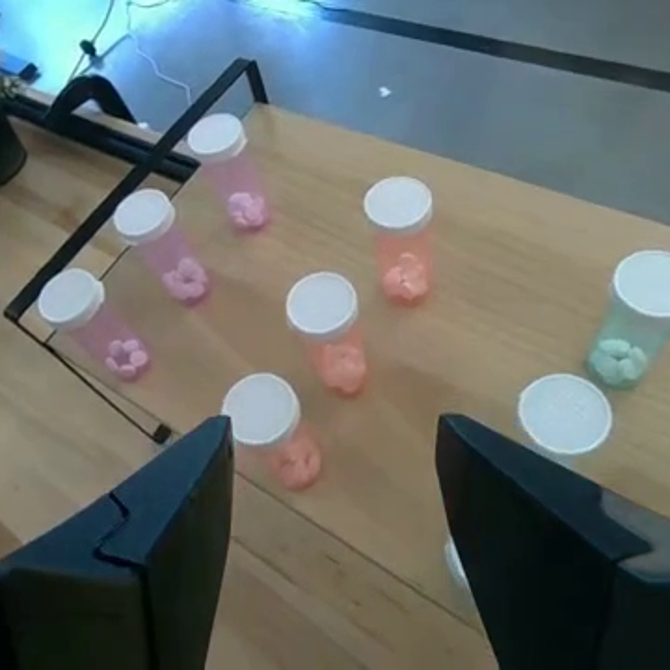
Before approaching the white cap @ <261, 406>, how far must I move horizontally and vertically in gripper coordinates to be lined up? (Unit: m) left: 0.020 m; down: 0.040 m
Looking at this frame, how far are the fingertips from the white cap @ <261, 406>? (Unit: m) around 0.100 m
